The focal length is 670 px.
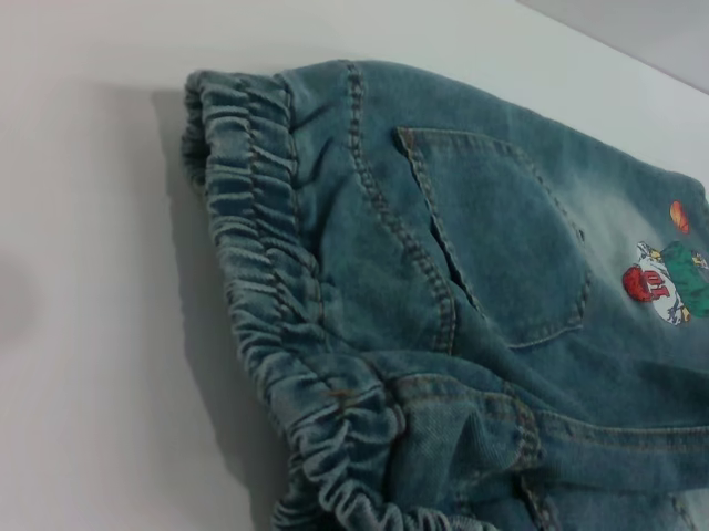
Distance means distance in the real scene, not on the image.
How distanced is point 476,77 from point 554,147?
0.229 feet

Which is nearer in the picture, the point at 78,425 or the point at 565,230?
the point at 78,425

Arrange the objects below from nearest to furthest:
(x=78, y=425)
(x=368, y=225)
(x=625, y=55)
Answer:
(x=78, y=425)
(x=368, y=225)
(x=625, y=55)

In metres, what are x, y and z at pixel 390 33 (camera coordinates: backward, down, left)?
(-0.388, -0.135, -0.025)

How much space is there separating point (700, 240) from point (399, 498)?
1.468 feet

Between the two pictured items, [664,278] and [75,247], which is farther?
[664,278]

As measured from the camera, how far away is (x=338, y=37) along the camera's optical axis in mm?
354

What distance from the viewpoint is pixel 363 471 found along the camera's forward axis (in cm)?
21.4

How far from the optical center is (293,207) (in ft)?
0.848

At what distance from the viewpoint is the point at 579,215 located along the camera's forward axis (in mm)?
437

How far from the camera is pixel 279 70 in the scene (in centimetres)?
31.2

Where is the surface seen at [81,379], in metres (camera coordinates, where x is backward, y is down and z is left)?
(-0.197, 0.032, 0.077)

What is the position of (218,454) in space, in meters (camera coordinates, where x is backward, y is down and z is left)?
(-0.214, 0.059, 0.040)

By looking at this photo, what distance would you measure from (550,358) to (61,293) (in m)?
0.233

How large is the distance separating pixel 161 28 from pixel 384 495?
0.658 feet

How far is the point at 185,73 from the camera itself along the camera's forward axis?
10.78 inches

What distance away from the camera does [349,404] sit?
0.216 meters

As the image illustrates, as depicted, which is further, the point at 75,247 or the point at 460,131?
the point at 460,131

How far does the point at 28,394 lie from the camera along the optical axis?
0.612 feet

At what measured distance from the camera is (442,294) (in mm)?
272

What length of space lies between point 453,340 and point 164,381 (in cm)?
11.8

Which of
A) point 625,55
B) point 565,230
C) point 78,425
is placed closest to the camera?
point 78,425

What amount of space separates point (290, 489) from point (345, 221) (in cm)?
11.2
